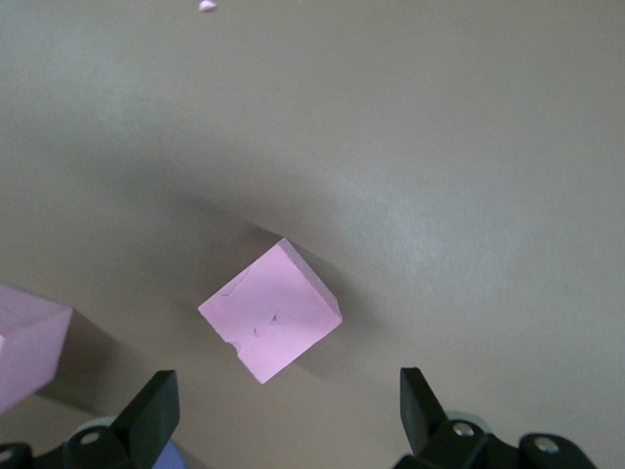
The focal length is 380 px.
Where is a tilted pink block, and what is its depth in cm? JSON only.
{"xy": [270, 310], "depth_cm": 21.5}
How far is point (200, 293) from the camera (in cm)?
28.1
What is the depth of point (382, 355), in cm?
27.9
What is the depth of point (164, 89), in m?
0.271
